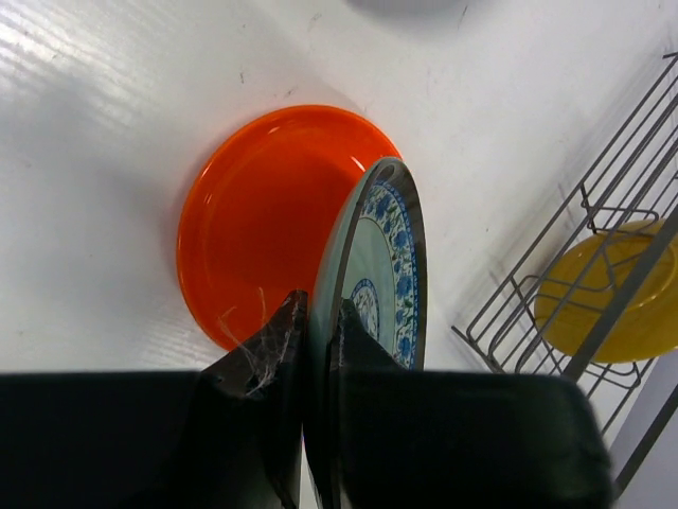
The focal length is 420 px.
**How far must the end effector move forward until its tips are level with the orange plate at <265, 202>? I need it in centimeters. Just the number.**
8.4

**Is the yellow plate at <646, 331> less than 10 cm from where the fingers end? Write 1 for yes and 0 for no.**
0

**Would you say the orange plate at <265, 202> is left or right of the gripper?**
left

